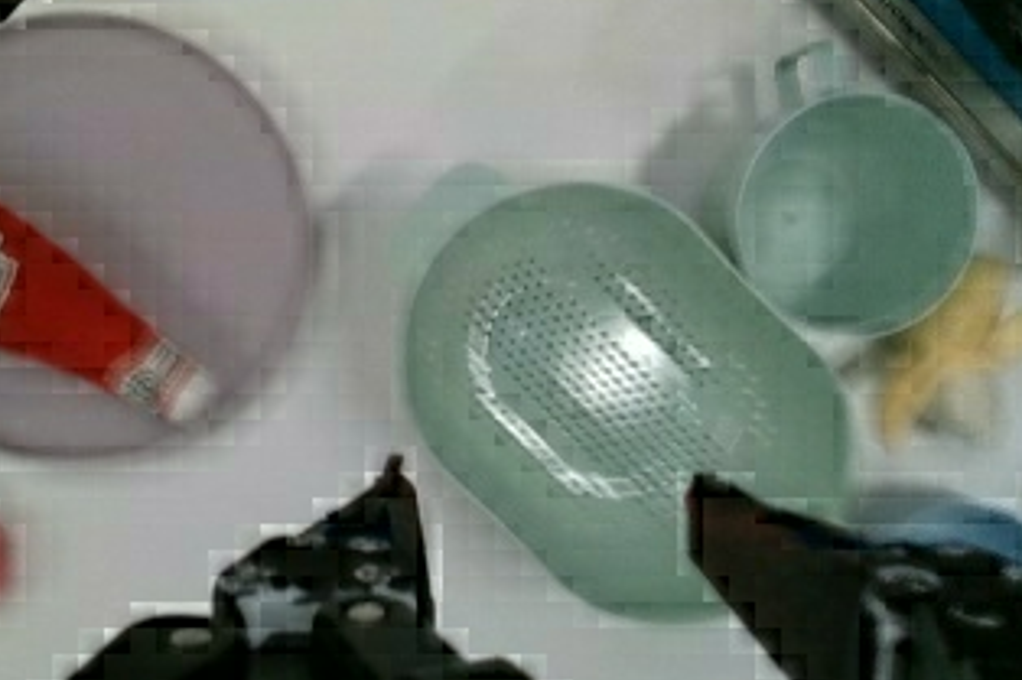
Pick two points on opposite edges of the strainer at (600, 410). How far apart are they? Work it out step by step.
Actual size ≈ 17.9 cm
Edges: (492, 513), (739, 281)
Size in the image = √((739 - 492)² + (513 - 281)²) = 339 px
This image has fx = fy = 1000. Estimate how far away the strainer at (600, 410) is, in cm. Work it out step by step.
Depth = focal length × actual size / size in the image = 1000 × 17.9 / 339 = 52.8 cm
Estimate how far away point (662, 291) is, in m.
0.54
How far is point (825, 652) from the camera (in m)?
0.14
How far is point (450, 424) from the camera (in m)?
0.55
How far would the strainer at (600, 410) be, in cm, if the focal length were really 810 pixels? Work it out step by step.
Depth = focal length × actual size / size in the image = 810 × 17.9 / 339 = 42.8 cm
